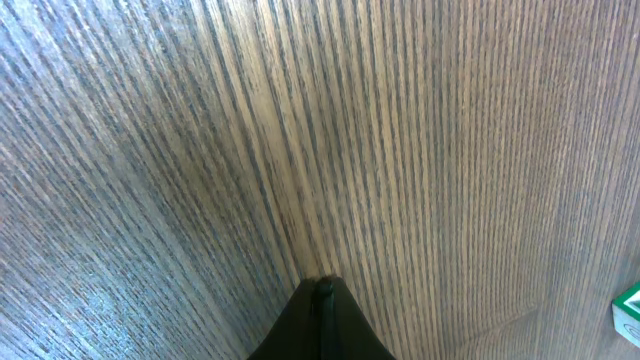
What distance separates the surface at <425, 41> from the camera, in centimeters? Around 7.7 cm.
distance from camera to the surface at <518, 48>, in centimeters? I'd say 8.6 cm.
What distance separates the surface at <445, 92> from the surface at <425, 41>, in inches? I'd say 0.6 in.
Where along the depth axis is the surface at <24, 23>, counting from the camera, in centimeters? It's roughly 5.3 cm from the lens.
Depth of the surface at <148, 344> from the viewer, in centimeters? The camera is 8.6 cm from the surface at <148, 344>.
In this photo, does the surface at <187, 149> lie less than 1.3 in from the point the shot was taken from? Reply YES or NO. NO
